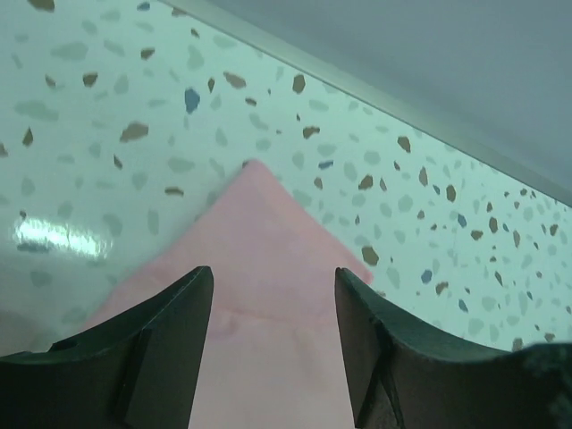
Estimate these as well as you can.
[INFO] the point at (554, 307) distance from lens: 42 centimetres
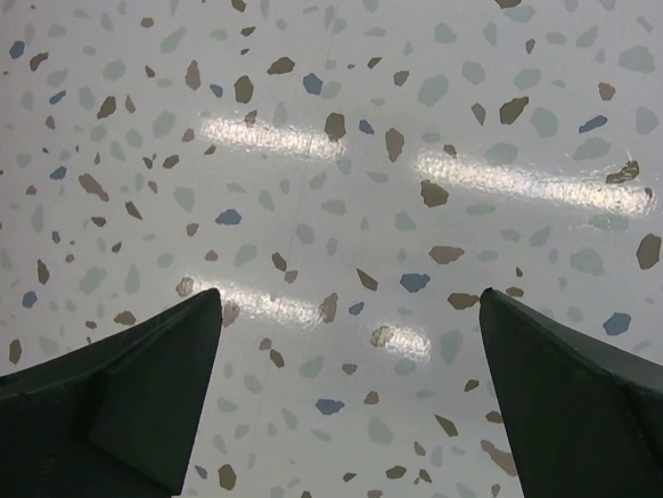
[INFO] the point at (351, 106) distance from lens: 29 centimetres
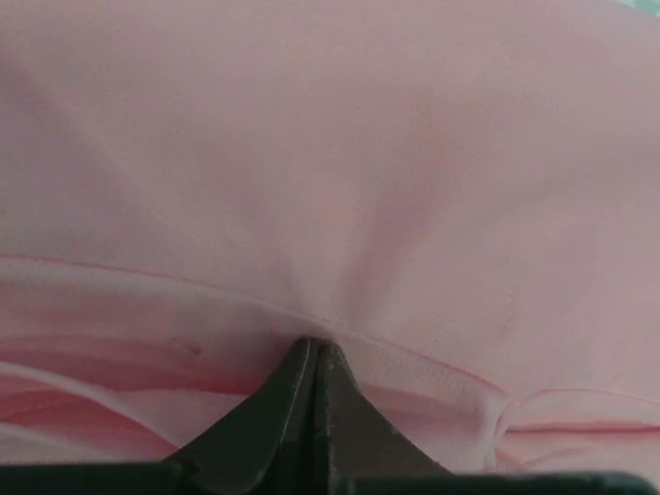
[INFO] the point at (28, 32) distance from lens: 12 centimetres
